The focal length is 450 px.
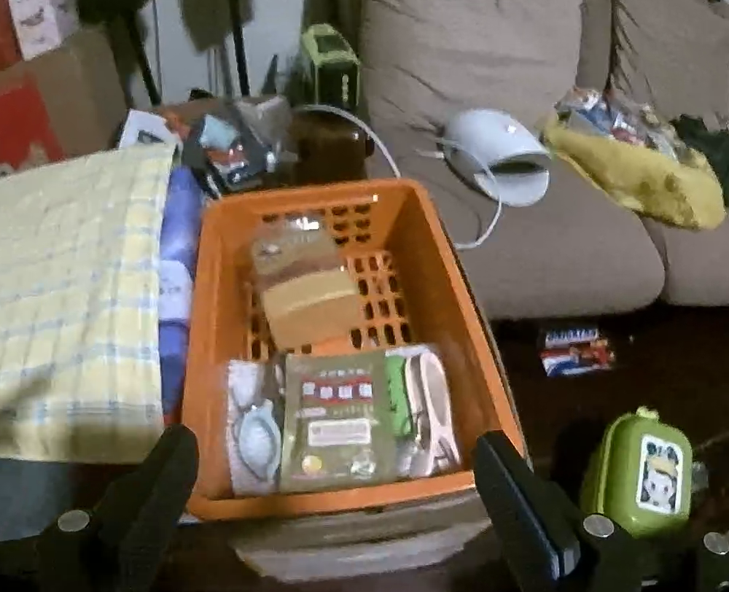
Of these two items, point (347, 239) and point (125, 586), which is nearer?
point (125, 586)

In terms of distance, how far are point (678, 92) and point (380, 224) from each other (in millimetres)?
1041

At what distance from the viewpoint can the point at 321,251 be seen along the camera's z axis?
42.5cm

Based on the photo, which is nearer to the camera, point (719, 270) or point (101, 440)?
point (101, 440)

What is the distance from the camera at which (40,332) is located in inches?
11.81

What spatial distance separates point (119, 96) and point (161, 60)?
217 mm

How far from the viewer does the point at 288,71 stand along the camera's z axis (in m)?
0.924

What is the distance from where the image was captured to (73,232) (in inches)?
15.05

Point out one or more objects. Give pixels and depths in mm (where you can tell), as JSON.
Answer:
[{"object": "clear packet", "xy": [293, 244]}, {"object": "cartoon sticker", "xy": [643, 474], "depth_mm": 609}, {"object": "tan box", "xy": [308, 302], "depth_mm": 388}]

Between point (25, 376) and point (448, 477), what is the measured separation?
0.321m

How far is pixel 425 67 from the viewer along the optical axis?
80.8 cm

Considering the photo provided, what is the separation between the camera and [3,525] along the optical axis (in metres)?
0.208

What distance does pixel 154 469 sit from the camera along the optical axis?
8.6 centimetres

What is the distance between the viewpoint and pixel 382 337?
1.445ft

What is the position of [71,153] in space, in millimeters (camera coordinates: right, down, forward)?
(-621, -313, 776)

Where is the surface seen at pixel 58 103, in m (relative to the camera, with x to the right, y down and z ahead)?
(-0.603, -0.395, 0.685)

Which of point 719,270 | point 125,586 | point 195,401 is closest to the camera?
point 125,586

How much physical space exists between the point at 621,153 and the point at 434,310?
62.5cm
